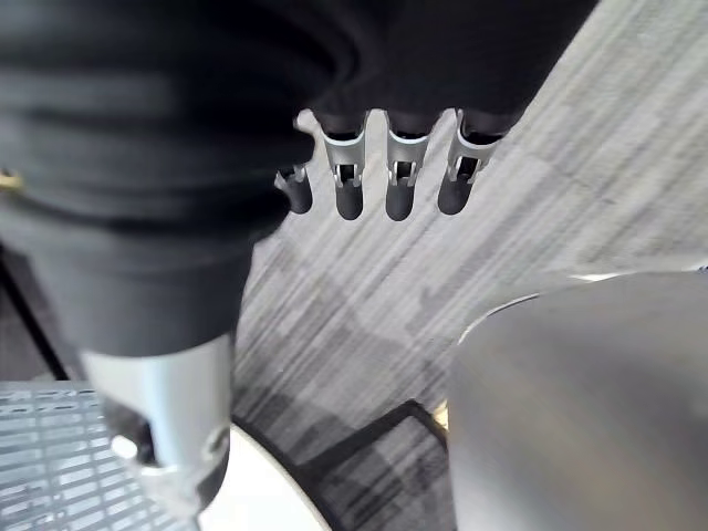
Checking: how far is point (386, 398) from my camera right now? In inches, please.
29
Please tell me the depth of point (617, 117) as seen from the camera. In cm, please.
55
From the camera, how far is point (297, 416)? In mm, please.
845
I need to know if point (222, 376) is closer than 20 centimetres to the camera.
Yes
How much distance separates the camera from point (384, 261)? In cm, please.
73
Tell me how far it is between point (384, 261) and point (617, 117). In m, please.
0.47
